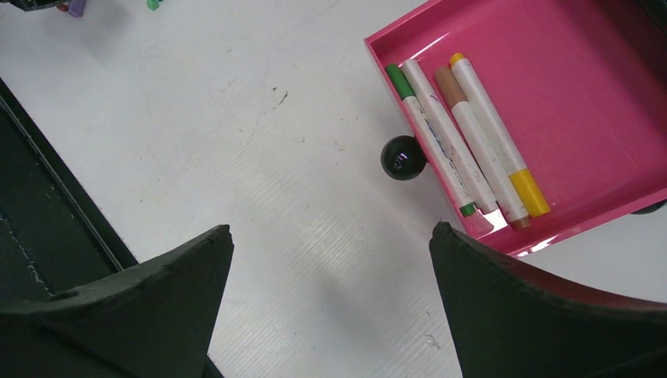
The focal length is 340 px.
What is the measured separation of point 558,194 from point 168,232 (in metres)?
0.350

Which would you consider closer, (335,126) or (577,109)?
(577,109)

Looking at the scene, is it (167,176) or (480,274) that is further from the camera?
(167,176)

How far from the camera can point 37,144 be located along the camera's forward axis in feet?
1.299

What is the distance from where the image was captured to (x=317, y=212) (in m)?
0.348

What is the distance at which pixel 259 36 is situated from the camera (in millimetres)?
401

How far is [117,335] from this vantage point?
70 millimetres

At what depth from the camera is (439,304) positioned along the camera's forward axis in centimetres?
31.8

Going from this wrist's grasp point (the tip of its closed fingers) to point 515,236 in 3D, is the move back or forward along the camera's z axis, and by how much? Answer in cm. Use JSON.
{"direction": "forward", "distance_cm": 6.5}

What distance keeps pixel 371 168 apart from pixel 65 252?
34.1cm

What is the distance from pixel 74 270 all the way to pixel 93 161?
121 millimetres

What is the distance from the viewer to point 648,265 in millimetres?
310

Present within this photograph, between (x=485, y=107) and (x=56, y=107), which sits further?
(x=56, y=107)

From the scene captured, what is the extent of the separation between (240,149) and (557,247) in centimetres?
33.4

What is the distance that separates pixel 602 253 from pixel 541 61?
20.3 centimetres

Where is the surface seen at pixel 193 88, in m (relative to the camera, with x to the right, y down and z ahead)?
(-0.164, -0.120, 0.393)

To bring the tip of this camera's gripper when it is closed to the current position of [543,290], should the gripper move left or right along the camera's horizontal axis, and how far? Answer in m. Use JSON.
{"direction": "right", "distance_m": 0.048}

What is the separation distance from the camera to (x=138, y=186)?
0.371 metres

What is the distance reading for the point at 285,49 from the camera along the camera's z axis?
39.4 centimetres

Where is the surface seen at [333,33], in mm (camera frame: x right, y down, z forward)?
(-1, -184, 393)

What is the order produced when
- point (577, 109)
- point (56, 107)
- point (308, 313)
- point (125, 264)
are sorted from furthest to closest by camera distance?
point (56, 107), point (125, 264), point (308, 313), point (577, 109)

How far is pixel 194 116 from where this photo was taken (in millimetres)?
385

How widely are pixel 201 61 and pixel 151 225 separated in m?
0.199

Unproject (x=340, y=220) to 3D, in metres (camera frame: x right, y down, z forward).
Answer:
(0.007, 0.028, 0.344)

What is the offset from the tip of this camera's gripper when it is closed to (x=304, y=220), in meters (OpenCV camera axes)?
(-0.029, 0.012, 0.197)

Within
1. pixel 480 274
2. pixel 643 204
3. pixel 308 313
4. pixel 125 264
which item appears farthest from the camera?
pixel 125 264

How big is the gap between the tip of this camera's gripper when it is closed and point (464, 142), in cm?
13.7
